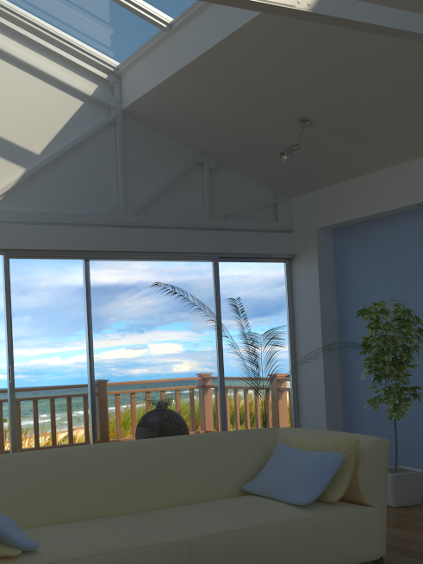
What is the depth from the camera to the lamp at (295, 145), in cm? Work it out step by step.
Edge pixels: (307, 118), (283, 161)
True size parallel to the image plane ≈ 38.4 cm
Size in pixels = √((307 − 283)² + (161 − 118)²) = 49 px
Focal length ≈ 760 px
Distance = focal length × true size ÷ size in pixels = 760 × 38.4 ÷ 49 = 595.6 cm
